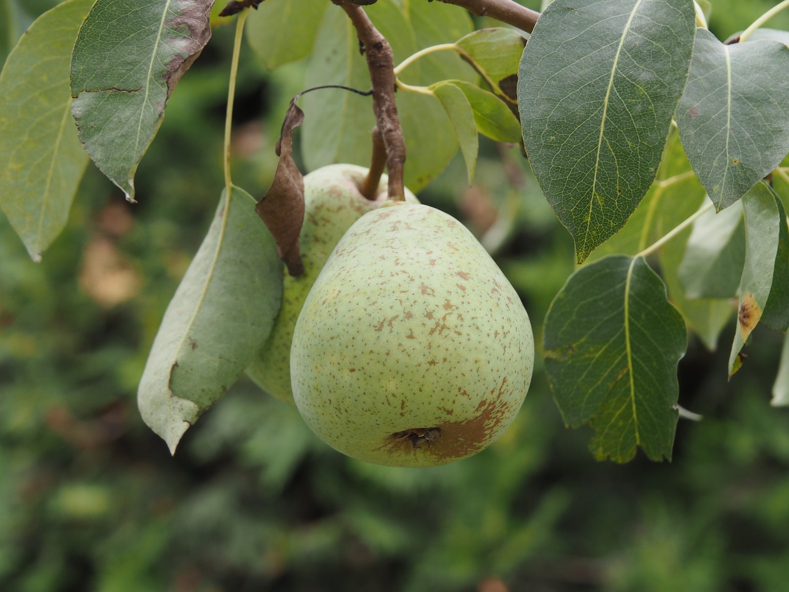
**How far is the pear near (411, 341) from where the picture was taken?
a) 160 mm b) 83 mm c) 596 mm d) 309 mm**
d

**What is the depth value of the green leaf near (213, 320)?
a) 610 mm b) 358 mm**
b

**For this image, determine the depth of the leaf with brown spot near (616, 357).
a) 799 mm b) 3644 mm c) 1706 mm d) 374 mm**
d

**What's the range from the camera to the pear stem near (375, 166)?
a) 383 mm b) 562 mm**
a

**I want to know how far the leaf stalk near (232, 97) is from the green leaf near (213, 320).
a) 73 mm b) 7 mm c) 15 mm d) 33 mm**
a

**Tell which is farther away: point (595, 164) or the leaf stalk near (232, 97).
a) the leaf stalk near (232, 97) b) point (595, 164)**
a

